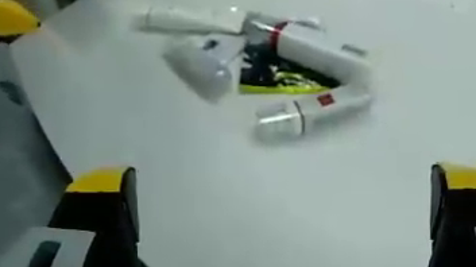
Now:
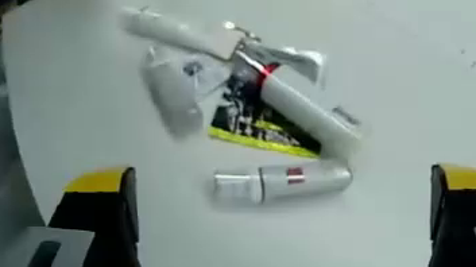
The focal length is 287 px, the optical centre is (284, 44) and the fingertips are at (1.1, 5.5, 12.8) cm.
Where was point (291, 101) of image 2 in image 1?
[304, 50]
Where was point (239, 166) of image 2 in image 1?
[277, 102]
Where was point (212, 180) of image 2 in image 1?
[253, 123]
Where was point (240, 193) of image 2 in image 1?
[282, 127]
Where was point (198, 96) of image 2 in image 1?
[223, 61]
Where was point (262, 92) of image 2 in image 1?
[277, 48]
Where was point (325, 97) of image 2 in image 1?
[331, 40]
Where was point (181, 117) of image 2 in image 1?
[211, 83]
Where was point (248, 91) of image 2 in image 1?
[264, 52]
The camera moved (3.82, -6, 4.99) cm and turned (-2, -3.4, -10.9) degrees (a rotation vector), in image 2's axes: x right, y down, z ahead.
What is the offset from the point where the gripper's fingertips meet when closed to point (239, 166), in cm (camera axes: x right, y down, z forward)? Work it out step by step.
Same point in image 1: (277, 102)
Lens distortion: too large to triangulate
Depth by eye ≈ 26.2 cm
Right of the camera ≈ -4.4 cm
Down from the camera ≈ 12.0 cm
Offset = (right, down, depth) - fingertips = (-4.4, 12.0, 26.2) - (1.1, 5.5, 12.8) = (-5.5, 6.5, 13.4) cm
Between the fingers? no
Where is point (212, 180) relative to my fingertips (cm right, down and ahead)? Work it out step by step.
Same point in image 1: (253, 123)
Lens distortion: too large to triangulate
Depth by eye ≈ 24.6 cm
Right of the camera ≈ -6.8 cm
Down from the camera ≈ 12.9 cm
Offset = (right, down, depth) - fingertips = (-6.8, 12.9, 24.6) - (1.1, 5.5, 12.8) = (-7.9, 7.4, 11.8) cm
Between the fingers? no
